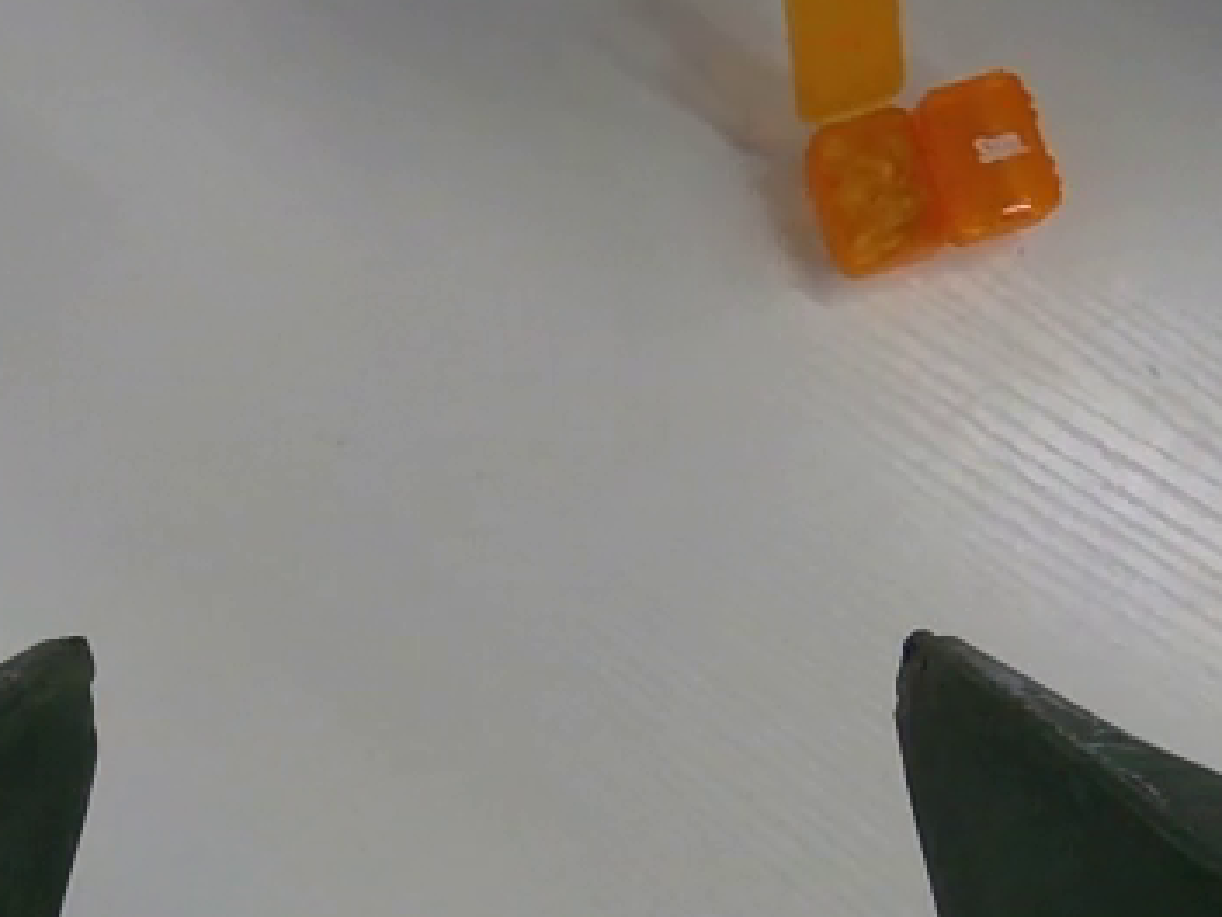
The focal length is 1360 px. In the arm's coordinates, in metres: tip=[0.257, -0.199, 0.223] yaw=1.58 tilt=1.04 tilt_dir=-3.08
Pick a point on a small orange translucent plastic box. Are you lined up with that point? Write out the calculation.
Small orange translucent plastic box: pixel (956, 168)
Going straight down, the gripper lands at: (585, 698)
Error right in the picture ≈ 0.098 m
Error up in the picture ≈ 0.132 m
Picture right, in the arm's axes = (cos(yaw), sin(yaw)) = (cos(1.58), sin(1.58)) = (-0.009, 1.000)
Picture up, in the arm's axes = (-sin(yaw), cos(yaw)) = (-1.000, -0.009)
Move = error right × picture right + error up × picture up = 0.098 × (-0.009, 1.000) + 0.132 × (-1.000, -0.009) = (-0.133, 0.097) m
New position = tip + move = (0.257, -0.199) + (-0.133, 0.097) = (0.124, -0.102) m
Distance to move = √((-0.133)² + 0.097²) = 0.165 m
Lined up (within 0.02 m)? 0.165 ≥ 0.02, so no
